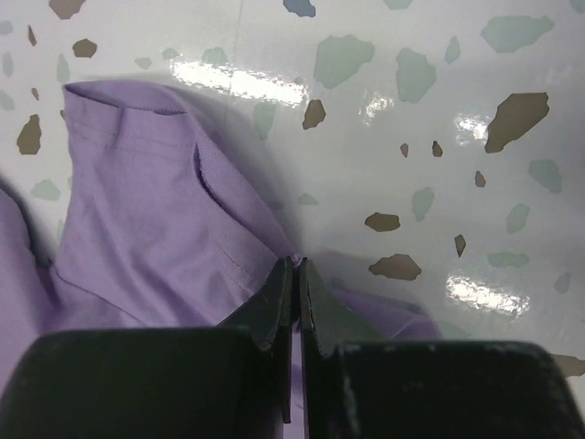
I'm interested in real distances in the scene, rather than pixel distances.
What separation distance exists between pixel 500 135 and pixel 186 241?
140 mm

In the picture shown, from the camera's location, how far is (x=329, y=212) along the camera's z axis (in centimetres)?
15.5

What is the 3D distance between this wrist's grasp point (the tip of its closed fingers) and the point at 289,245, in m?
0.016

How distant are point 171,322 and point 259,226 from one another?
70 millimetres

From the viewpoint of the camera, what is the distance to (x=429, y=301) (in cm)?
15.3

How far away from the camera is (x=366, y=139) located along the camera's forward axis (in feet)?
0.469

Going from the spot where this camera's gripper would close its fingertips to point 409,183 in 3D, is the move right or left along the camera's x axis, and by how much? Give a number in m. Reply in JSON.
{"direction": "right", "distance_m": 0.045}

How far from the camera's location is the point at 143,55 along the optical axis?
160mm

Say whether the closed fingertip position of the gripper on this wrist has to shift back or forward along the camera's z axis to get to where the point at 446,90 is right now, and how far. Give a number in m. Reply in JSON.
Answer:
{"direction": "back", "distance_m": 0.018}

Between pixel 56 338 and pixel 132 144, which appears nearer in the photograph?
pixel 56 338

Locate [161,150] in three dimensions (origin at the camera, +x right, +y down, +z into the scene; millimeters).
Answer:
(-63, -34, 164)

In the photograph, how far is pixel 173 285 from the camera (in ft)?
0.584

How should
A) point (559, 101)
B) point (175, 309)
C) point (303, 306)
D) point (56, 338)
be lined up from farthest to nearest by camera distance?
point (175, 309)
point (559, 101)
point (303, 306)
point (56, 338)

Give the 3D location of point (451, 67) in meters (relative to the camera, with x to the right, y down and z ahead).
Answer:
(0.055, -0.057, 0.129)

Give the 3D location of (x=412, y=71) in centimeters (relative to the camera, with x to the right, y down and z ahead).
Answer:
(4.2, -5.7, 13.2)

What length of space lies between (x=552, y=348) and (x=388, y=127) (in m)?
0.111

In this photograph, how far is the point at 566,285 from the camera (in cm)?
13.6

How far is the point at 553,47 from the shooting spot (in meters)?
0.119

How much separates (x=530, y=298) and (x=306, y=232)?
0.308 feet

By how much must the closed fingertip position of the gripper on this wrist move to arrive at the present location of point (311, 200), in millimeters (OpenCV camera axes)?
(6, -28, 6)

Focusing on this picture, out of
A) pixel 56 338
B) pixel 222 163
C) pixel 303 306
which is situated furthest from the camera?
pixel 222 163

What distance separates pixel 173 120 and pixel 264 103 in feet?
0.137

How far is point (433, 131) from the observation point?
0.135 m

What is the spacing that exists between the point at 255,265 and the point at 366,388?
5.12 inches

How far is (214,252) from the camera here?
0.167m

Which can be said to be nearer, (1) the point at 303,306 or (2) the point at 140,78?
(1) the point at 303,306

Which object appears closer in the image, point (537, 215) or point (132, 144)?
point (537, 215)
